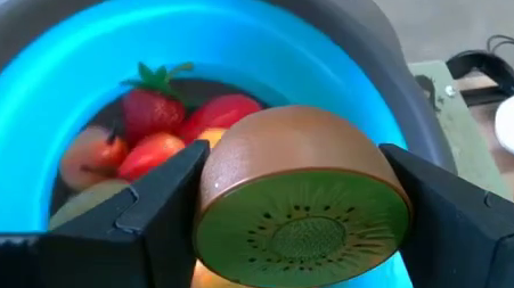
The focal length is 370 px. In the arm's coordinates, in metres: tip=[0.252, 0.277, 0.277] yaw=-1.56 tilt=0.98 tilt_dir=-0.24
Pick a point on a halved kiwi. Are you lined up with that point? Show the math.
Halved kiwi: at (304, 217)
Spot straight below the gripper: (293, 164)
Gap right in the image ~ -0.009 m (as if seen from straight overhead; perspective puts the point's pixel right of the landing spot)
Gap up in the image ~ -0.023 m
Image right, in the arm's axes = (cos(yaw), sin(yaw)) = (cos(-1.56), sin(-1.56)) = (0.011, -1.000)
Image up, in the arm's axes = (-sin(yaw), cos(yaw)) = (1.000, 0.011)
Move = gap right * image right + gap up * image up = -0.009 * (0.011, -1.000) + (-0.023) * (1.000, 0.011) = (-0.023, 0.009) m
Goal = tip + move = (0.252, 0.277) + (-0.023, 0.009) = (0.229, 0.286) m
Length of the move = sqrt((-0.023)**2 + 0.009**2) = 0.025 m
Lined up (within 0.02 m)? 0.025 >= 0.02, so no
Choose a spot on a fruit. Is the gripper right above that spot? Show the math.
Fruit: at (160, 145)
Spot straight below the gripper: (293, 164)
Gap right in the image ~ -0.036 m
Gap up in the image ~ 0.032 m
Image right, in the arm's axes = (cos(yaw), sin(yaw)) = (cos(-1.56), sin(-1.56)) = (0.011, -1.000)
Image up, in the arm's axes = (-sin(yaw), cos(yaw)) = (1.000, 0.011)
Move = gap right * image right + gap up * image up = -0.036 * (0.011, -1.000) + 0.032 * (1.000, 0.011) = (0.032, 0.036) m
Goal = tip + move = (0.252, 0.277) + (0.032, 0.036) = (0.284, 0.313) m
Length of the move = sqrt(0.032**2 + 0.036**2) = 0.048 m
Lined up (within 0.02 m)? 0.048 >= 0.02, so no
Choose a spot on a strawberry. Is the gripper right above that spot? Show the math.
Strawberry: at (155, 109)
Spot straight below the gripper: (293, 164)
Gap right in the image ~ -0.040 m
Gap up in the image ~ 0.053 m
Image right, in the arm's axes = (cos(yaw), sin(yaw)) = (cos(-1.56), sin(-1.56)) = (0.011, -1.000)
Image up, in the arm's axes = (-sin(yaw), cos(yaw)) = (1.000, 0.011)
Move = gap right * image right + gap up * image up = -0.040 * (0.011, -1.000) + 0.053 * (1.000, 0.011) = (0.053, 0.041) m
Goal = tip + move = (0.252, 0.277) + (0.053, 0.041) = (0.305, 0.318) m
Length of the move = sqrt(0.053**2 + 0.041**2) = 0.067 m
Lined up (within 0.02 m)? 0.067 >= 0.02, so no
